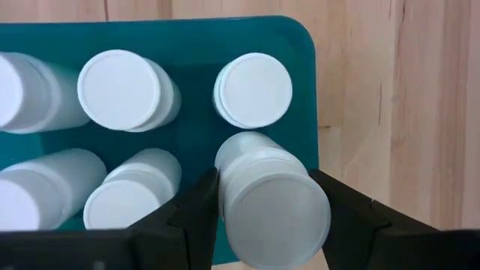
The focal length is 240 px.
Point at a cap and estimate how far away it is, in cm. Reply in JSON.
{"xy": [118, 83], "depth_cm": 10.4}
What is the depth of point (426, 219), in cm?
22.6
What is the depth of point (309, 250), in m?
0.080
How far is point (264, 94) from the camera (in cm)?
10.9
